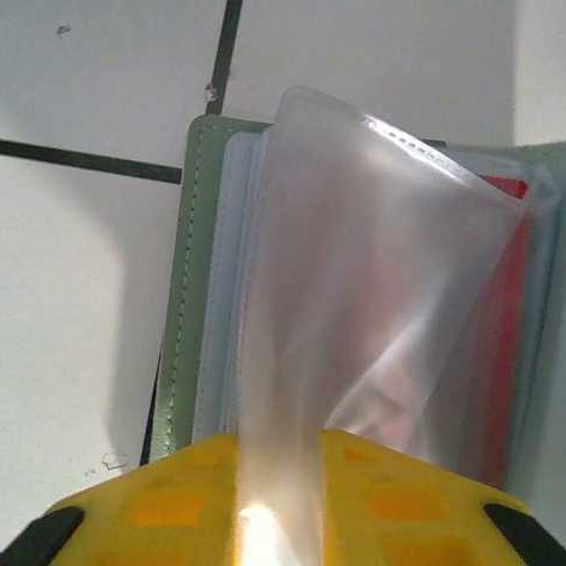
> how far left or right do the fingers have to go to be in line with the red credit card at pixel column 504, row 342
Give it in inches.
Right: 2.0 in.
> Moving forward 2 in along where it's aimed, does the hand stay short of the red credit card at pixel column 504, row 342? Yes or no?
No.
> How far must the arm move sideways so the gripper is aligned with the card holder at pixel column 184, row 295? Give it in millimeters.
Left: 22 mm.
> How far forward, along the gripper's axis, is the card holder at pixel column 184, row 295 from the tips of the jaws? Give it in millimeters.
27 mm.
